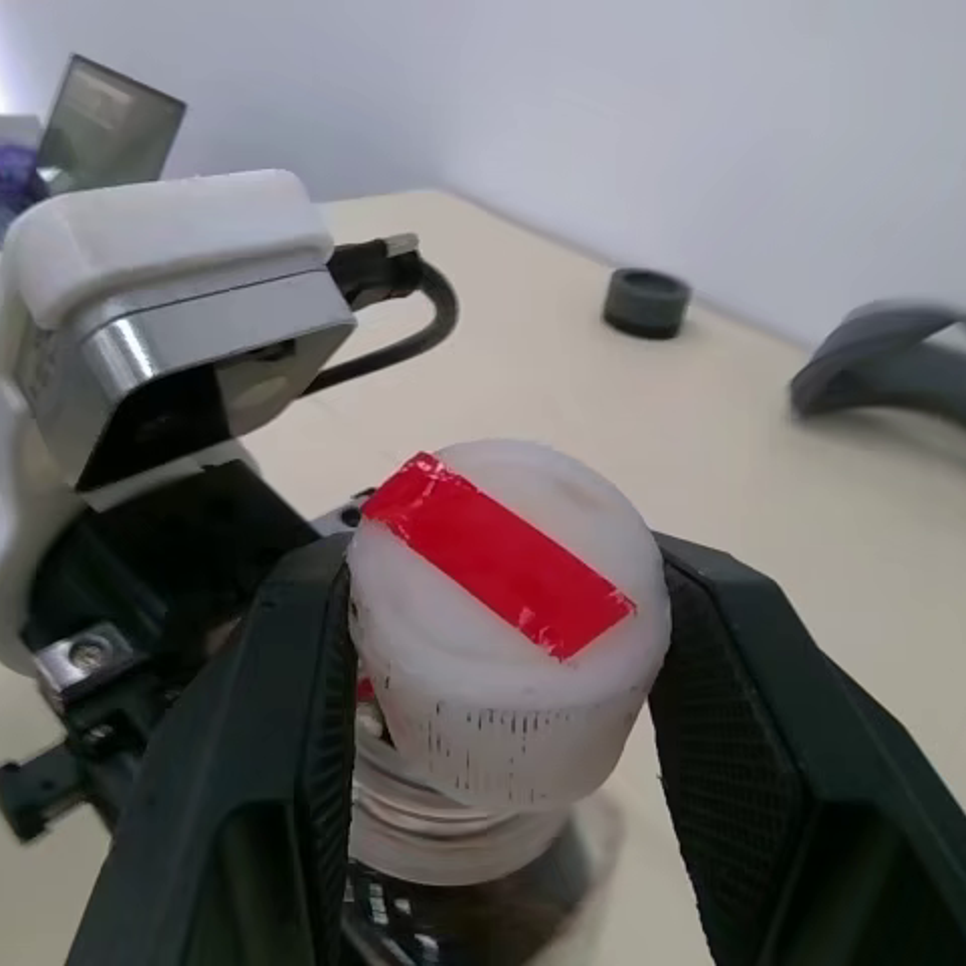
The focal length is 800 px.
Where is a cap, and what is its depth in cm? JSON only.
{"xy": [500, 584], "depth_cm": 8.0}
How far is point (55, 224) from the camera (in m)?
0.098
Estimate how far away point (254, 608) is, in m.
0.077
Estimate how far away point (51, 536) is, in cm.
15.0
